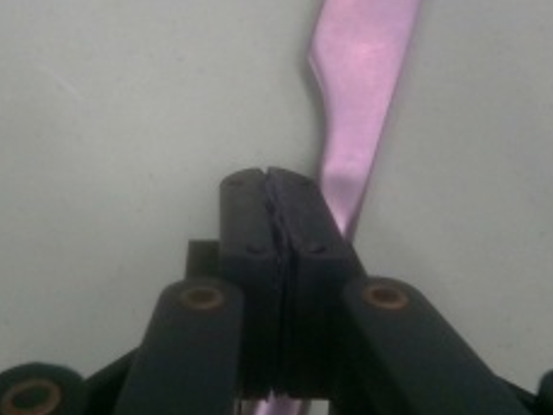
Which is farther out, point (124,25) or point (134,399)?
=> Point (124,25) is the farther one.
Report the depth value at the silver table knife at pixel (368,18). No need to be exact.
=> The depth is 5 in.
camera to point (102,56) distance pls
No need to be exact.
=> About 5 in from the camera.
Need depth of point (247,54) from the camera. No need to be exact.
=> Around 5 in.
